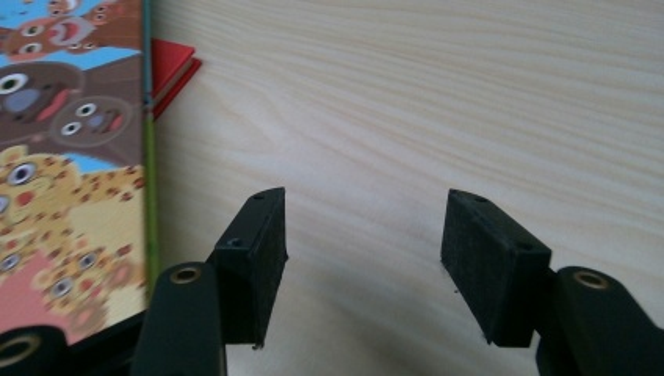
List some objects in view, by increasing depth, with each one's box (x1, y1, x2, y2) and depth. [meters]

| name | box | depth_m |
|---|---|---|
| colorful children's book | [0, 0, 147, 343] | 0.117 |
| red book | [152, 39, 202, 119] | 0.175 |

